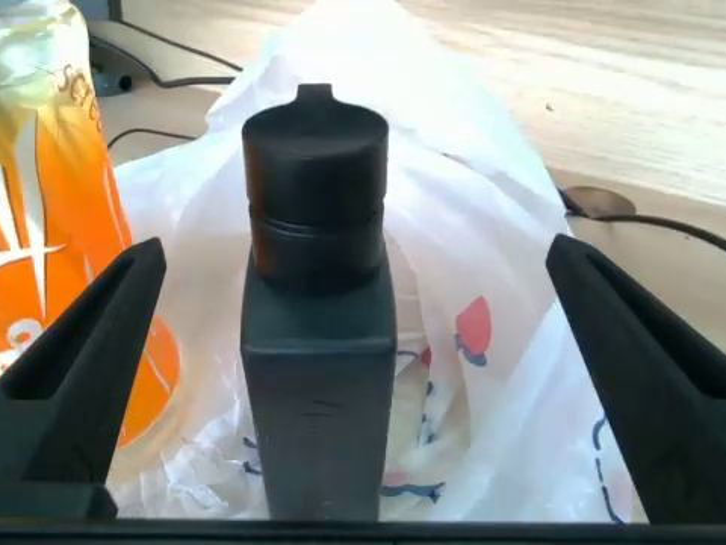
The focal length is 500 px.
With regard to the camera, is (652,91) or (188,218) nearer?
(188,218)

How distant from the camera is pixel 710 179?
30.3 centimetres

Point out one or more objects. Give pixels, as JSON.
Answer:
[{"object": "black bottle", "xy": [313, 303]}, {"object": "bag", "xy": [477, 227]}]

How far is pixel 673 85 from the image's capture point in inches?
11.26

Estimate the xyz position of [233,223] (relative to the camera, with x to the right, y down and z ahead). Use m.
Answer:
(-0.057, -0.021, 0.213)

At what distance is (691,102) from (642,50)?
40 millimetres

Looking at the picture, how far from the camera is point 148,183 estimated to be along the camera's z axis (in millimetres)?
202

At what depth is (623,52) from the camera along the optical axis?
287 mm

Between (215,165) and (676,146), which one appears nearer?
(215,165)

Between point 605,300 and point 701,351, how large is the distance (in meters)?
0.02

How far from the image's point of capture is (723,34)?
0.865 feet

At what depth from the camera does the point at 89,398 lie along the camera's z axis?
0.249 feet

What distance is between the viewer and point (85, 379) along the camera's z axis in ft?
0.24

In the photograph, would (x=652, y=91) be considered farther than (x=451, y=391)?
Yes

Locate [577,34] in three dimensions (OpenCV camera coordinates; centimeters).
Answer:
(12.2, -13.6, 29.2)

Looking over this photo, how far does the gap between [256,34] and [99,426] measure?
1.258 feet

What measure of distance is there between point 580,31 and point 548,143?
2.73 inches

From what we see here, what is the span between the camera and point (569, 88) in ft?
1.02
